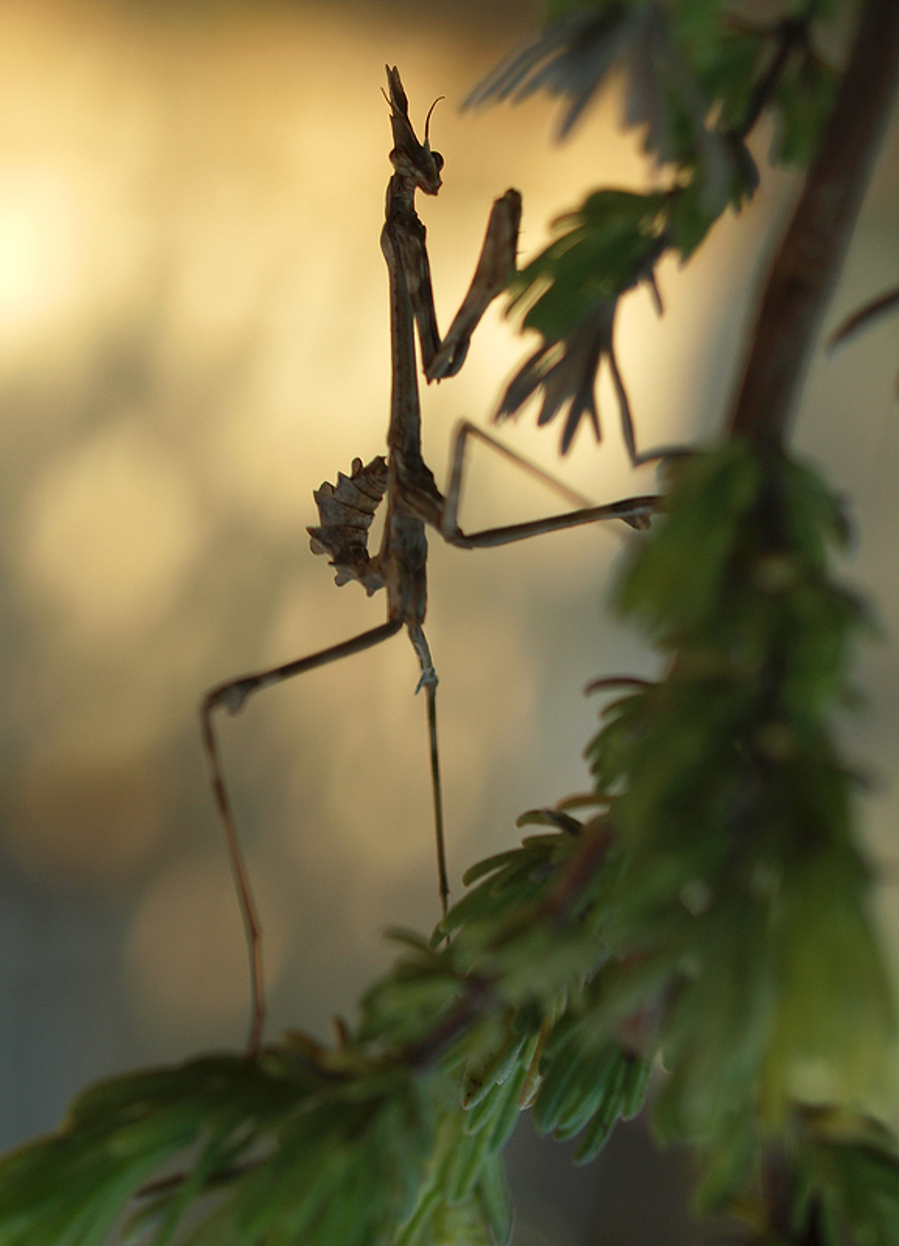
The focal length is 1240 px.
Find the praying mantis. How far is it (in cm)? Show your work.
Location: (402, 486)
Edge pixels: (254, 1047), (426, 120)
Size in the image = sqrt((426 - 254)^2 + (1047 - 120)^2) = 943 px
Actual size ≈ 6.5 cm
Depth = focal length * actual size / size in the image = 1240 * 6.5 / 943 = 8.5 cm
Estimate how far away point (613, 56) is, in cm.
4.7
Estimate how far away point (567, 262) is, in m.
0.051
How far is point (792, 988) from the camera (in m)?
0.043
